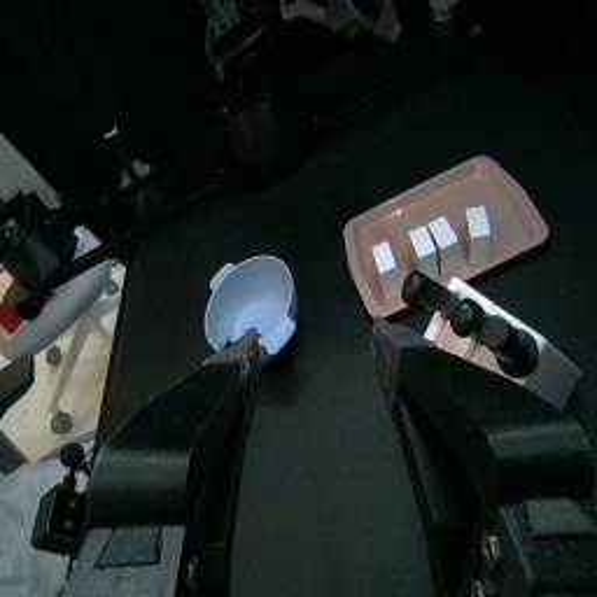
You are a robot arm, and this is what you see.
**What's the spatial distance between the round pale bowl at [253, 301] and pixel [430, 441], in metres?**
0.417 metres

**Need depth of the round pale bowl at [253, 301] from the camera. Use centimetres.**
51.7 centimetres

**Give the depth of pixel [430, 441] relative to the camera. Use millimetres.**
115 millimetres

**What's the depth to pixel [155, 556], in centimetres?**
6.9 centimetres

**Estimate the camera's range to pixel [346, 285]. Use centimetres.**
49.8 centimetres

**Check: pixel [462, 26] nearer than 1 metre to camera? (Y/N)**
Y

